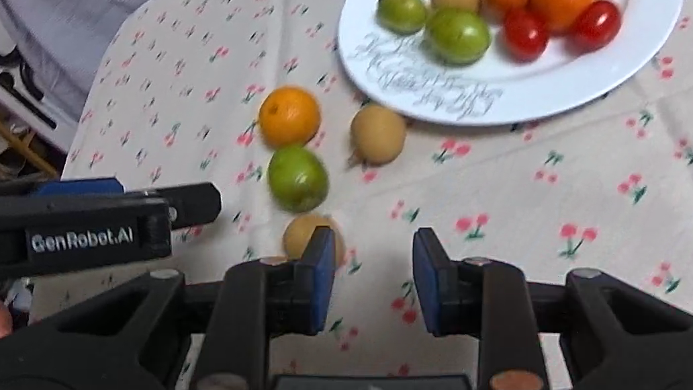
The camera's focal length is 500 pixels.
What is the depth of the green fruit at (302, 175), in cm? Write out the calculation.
Actual size ≈ 2.8 cm
Edges: (271, 191), (323, 165)
Size in pixels = √((323 − 271)² + (191 − 165)²) = 58 px
Distance from the camera = focal length × actual size / size in pixels = 500 × 2.8 / 58 = 24.1 cm
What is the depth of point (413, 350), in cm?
17.9
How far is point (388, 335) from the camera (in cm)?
18.7
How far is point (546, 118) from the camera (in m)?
0.22
